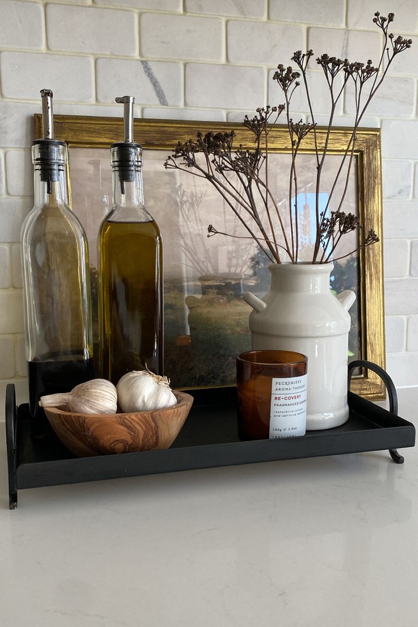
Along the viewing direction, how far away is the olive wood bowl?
77.4 cm
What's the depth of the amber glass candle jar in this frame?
81.5 cm
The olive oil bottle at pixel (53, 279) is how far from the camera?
87.1 cm
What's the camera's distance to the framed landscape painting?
102.9 cm
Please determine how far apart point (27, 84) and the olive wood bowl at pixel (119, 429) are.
41.1 cm
